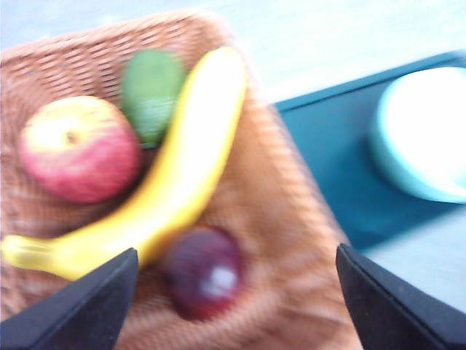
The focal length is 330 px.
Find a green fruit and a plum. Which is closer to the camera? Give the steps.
Green fruit: at (151, 94), depth ≈ 24.8 cm
Plum: at (204, 272), depth ≈ 19.2 cm
Comparison: 19.2 < 24.8
Closer: plum
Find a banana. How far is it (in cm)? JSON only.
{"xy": [175, 176], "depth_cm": 23.0}
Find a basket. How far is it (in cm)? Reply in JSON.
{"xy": [291, 241], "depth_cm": 23.4}
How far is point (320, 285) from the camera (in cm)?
21.7
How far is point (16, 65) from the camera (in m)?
0.250
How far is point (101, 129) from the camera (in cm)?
21.4
